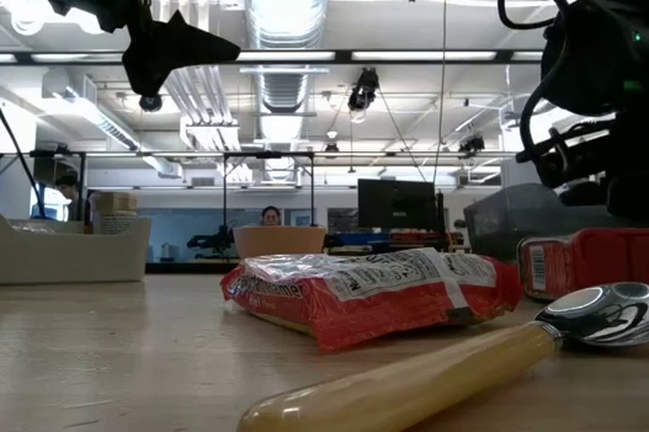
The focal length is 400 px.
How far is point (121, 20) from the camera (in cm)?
31.5
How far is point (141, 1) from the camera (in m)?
0.31
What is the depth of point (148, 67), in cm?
33.1
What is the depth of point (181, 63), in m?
0.33
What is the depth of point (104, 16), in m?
0.30
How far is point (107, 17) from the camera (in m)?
0.30
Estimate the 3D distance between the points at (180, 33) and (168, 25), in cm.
1.6
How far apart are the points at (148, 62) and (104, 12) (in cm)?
4.6
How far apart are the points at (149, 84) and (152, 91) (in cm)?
1.0
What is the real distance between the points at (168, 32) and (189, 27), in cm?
1.8
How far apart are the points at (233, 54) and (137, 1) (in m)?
0.08
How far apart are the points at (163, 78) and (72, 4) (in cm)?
9.3
